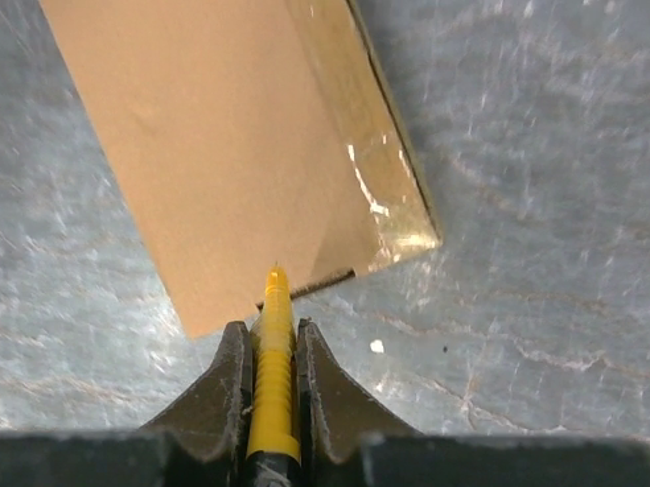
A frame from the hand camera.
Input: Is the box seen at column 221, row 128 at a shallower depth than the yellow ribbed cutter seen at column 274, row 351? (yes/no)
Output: No.
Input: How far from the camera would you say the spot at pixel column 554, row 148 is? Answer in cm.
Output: Roughly 26.0 cm.
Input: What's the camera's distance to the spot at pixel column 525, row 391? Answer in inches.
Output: I'd estimate 10.8 in.
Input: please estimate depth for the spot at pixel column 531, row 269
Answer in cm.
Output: Roughly 26.7 cm.
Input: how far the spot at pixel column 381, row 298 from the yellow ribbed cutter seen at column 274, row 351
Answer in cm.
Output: It's about 15.9 cm.
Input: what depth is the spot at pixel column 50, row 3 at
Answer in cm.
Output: Approximately 23.7 cm.
